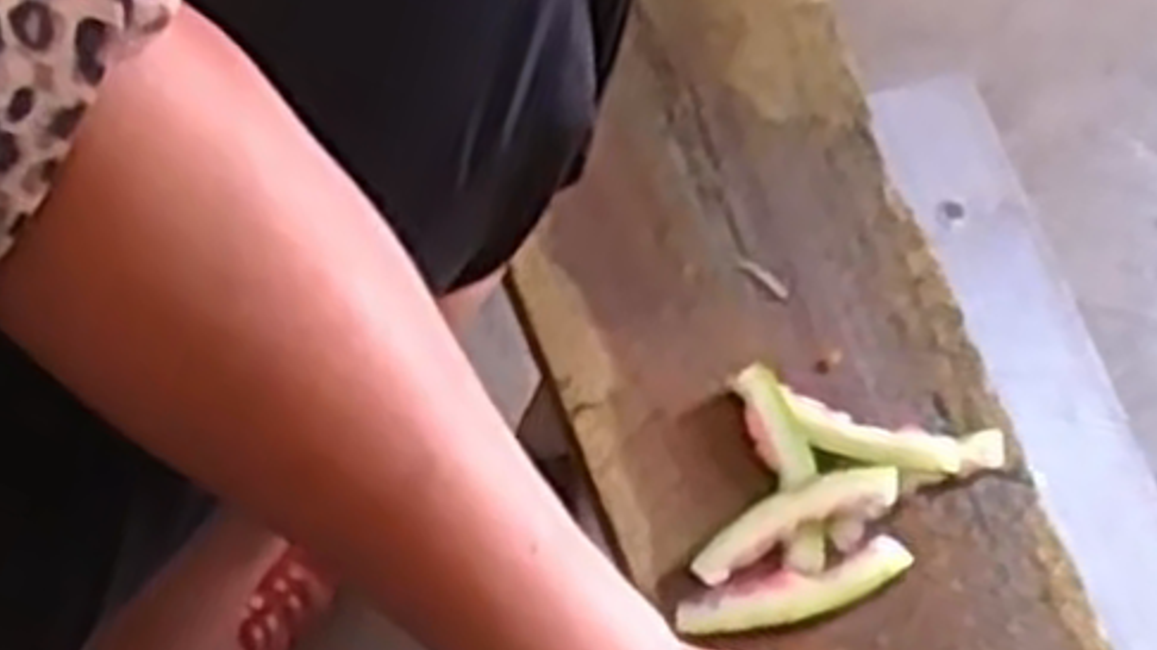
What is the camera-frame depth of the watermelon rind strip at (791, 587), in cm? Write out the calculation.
Opposite edges: (679, 634), (914, 556)
True size across the view ≈ 8.1 cm
Size in pixels = √((914 − 679)² + (634 − 556)²) = 248 px
Focal length ≈ 1740 px
Distance from the camera = focal length × true size ÷ size in pixels = 1740 × 8.1 ÷ 248 = 56.8 cm
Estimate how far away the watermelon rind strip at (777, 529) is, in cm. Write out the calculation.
Opposite edges: (687, 567), (897, 479)
True size across the view ≈ 7.4 cm
Size in pixels = √((897 − 687)² + (567 − 479)²) = 228 px
Distance from the camera = focal length × true size ÷ size in pixels = 1740 × 7.4 ÷ 228 = 56.5 cm
